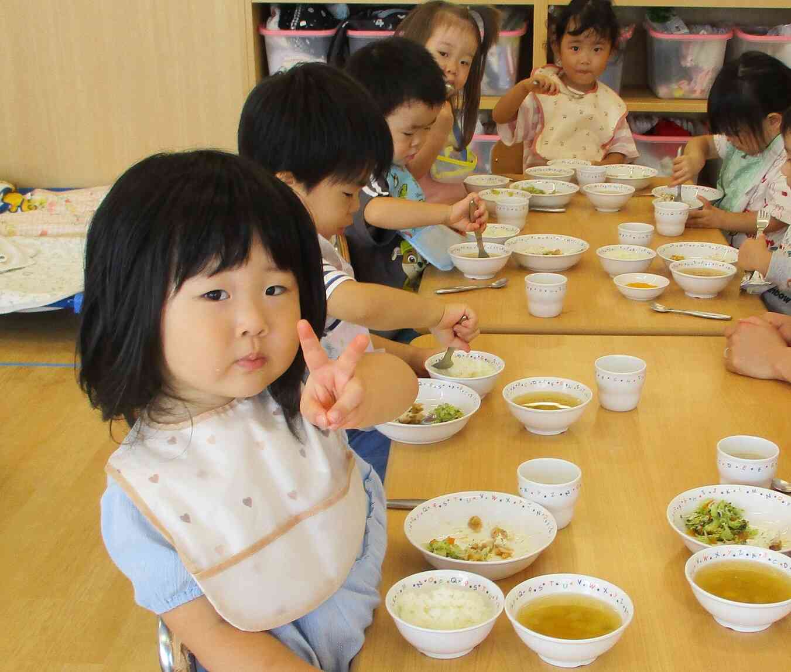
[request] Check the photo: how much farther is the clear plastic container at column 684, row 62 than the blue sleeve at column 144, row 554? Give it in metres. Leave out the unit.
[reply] 2.66
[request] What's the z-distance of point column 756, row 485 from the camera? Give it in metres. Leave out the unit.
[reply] 1.57
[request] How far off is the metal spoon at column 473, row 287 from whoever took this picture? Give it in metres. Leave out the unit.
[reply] 2.33
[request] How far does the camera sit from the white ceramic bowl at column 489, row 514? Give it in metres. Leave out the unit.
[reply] 1.54
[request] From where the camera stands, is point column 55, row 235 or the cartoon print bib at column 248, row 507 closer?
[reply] cartoon print bib at column 248, row 507
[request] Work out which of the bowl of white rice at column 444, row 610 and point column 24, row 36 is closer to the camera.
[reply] bowl of white rice at column 444, row 610
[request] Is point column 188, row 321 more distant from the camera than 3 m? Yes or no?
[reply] no
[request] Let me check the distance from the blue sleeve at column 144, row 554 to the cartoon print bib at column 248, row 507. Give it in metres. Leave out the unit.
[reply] 0.11
